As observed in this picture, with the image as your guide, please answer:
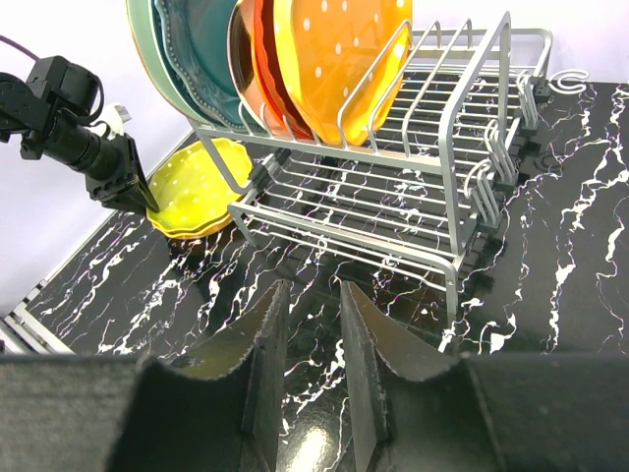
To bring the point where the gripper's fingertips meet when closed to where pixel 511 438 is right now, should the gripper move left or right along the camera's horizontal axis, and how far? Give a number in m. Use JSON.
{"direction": "right", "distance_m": 0.017}

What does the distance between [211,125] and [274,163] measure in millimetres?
166

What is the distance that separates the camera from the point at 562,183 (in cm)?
48.3

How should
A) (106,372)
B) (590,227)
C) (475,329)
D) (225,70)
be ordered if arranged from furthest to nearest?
(590,227), (475,329), (225,70), (106,372)

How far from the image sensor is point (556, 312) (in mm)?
394

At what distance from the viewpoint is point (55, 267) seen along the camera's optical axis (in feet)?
2.318

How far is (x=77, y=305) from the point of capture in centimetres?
60.8

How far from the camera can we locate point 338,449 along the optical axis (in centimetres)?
37.8

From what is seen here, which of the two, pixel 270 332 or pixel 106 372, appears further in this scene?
pixel 270 332

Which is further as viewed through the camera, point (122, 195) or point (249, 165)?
point (249, 165)

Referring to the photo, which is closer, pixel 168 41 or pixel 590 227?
pixel 168 41

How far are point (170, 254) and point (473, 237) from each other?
0.455 meters

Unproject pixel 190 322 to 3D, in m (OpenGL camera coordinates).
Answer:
(-0.175, -0.112, -0.524)

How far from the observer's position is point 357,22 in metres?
0.306

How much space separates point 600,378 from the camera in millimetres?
33

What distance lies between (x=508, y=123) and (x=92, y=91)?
1.855ft

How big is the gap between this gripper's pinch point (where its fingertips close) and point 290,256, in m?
0.395

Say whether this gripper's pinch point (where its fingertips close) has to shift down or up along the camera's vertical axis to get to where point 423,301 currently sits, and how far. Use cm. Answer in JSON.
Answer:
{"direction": "down", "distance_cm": 5.1}

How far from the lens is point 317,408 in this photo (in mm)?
408

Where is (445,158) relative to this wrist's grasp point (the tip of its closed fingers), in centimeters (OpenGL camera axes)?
(9.2, 7.7, -12.3)

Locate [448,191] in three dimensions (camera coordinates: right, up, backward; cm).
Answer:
(10.1, 3.8, -29.7)

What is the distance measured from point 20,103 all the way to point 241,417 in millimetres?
519

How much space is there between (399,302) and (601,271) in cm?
21.5

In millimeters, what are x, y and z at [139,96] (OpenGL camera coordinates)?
(-371, 297, -791)

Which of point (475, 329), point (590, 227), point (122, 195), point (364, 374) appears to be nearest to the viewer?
point (364, 374)

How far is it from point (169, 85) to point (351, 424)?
1.201ft

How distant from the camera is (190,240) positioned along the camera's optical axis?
24.44 inches
